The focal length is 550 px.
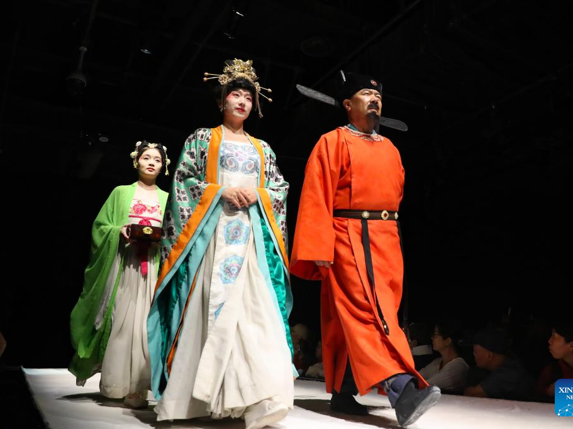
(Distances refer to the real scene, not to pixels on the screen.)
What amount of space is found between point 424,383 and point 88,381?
3275 mm

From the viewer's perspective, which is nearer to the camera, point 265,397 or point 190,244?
point 265,397

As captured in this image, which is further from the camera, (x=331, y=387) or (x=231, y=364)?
(x=331, y=387)

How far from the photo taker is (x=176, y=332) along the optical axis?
2567mm

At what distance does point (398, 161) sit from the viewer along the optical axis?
306cm

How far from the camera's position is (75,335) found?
3.64 metres

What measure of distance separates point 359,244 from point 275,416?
3.10ft

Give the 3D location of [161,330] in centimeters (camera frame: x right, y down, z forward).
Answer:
(-61, 57, 269)

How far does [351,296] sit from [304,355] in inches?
160

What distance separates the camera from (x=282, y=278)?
2709mm

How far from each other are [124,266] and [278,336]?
4.86ft

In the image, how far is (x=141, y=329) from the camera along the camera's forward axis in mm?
3323

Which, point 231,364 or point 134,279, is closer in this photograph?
point 231,364

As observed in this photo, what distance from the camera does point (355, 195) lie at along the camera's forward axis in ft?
9.34

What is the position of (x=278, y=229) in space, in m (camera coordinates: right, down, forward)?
(-0.04, 0.08, 2.78)

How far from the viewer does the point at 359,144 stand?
9.72ft

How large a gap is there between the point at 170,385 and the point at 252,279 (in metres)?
0.59

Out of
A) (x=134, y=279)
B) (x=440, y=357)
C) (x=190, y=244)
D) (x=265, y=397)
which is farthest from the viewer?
(x=440, y=357)

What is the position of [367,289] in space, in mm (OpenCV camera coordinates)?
(388, 358, 2633)

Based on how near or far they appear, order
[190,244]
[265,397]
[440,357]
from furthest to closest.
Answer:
[440,357] > [190,244] > [265,397]

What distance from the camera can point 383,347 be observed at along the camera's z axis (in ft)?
8.19

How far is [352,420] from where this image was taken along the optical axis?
2608 millimetres

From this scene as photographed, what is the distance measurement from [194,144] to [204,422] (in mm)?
1382
